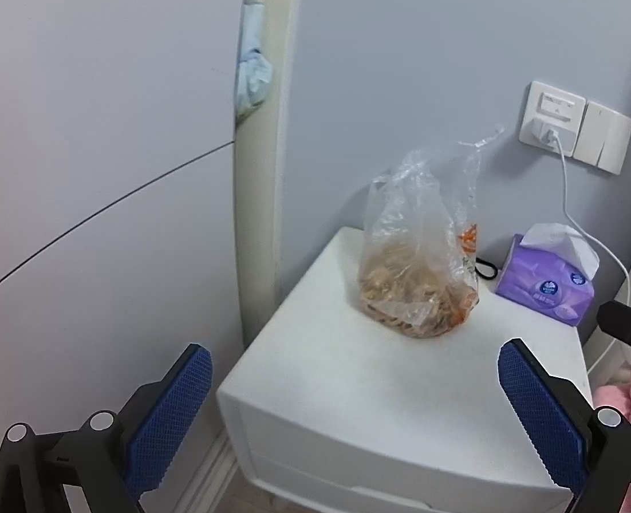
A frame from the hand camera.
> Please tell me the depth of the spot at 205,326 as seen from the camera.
0.530 meters
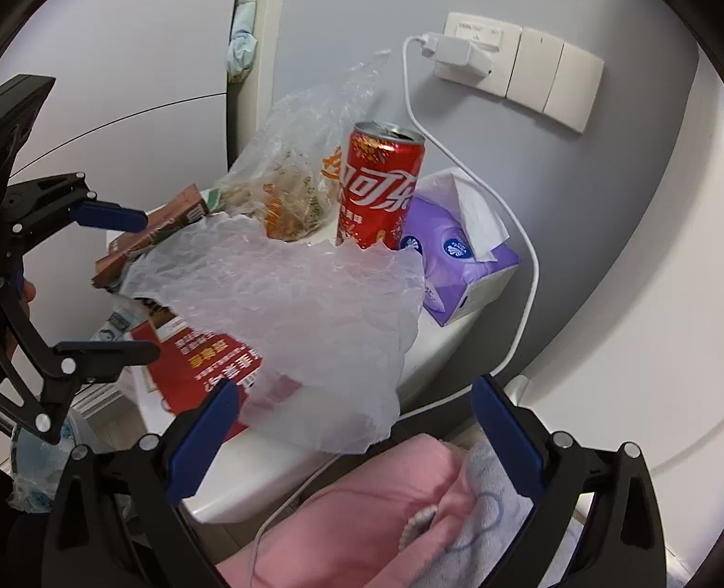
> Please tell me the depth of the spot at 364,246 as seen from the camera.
0.227 meters
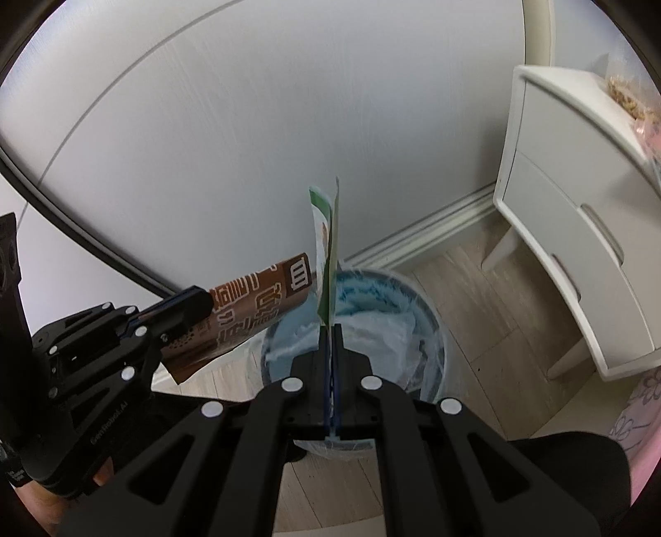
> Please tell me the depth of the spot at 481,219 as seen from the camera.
0.588 meters
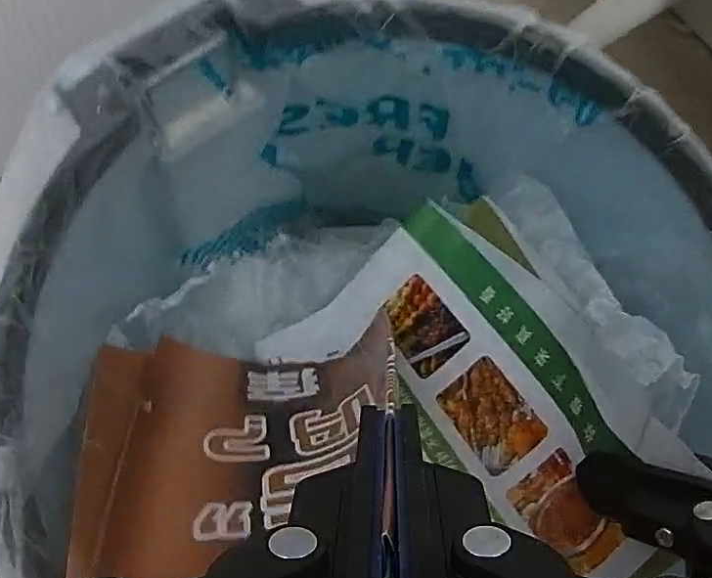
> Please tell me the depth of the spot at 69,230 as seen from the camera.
0.152 meters
